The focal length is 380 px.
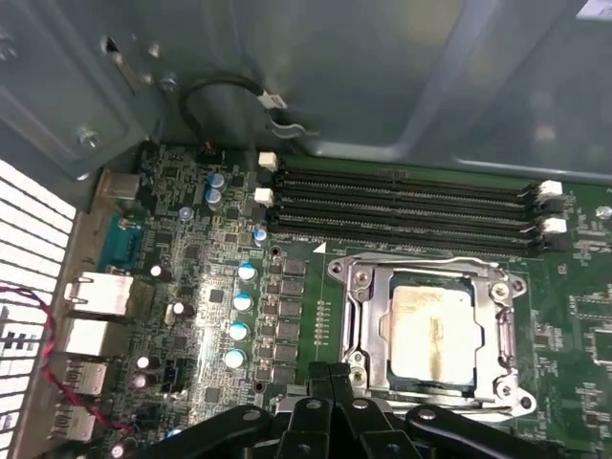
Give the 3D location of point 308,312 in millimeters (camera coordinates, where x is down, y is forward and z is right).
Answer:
(39, 188, 2)

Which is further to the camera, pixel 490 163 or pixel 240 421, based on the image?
pixel 490 163

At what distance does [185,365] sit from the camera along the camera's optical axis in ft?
0.587

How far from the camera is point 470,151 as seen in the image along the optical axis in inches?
7.76

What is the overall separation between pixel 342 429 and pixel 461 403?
9.1 centimetres

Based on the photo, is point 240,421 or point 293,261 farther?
point 293,261

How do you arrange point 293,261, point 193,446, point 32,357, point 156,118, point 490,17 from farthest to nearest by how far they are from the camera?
point 293,261 > point 156,118 > point 32,357 > point 490,17 > point 193,446

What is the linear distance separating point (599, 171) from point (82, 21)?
0.808 feet

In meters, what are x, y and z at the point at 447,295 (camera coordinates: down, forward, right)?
(0.030, 0.184, 0.070)

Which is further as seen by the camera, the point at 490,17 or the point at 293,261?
the point at 293,261

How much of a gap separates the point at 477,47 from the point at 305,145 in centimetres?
9.9

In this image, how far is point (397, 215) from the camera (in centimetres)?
20.2

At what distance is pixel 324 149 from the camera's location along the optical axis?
21.2cm

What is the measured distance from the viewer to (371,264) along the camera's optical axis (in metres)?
0.192

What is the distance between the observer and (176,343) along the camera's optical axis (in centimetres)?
18.1

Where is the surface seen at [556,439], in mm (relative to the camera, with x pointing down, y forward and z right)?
(95, 174, 117)

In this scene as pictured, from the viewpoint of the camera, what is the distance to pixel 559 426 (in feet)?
0.577

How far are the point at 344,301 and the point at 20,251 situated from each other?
0.135m

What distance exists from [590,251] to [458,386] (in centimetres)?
10.6

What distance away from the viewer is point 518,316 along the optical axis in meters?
0.190

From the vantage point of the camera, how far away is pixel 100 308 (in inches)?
6.19

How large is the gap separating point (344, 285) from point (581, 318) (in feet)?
0.400

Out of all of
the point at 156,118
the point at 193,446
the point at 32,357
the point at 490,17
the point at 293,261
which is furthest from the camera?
the point at 293,261
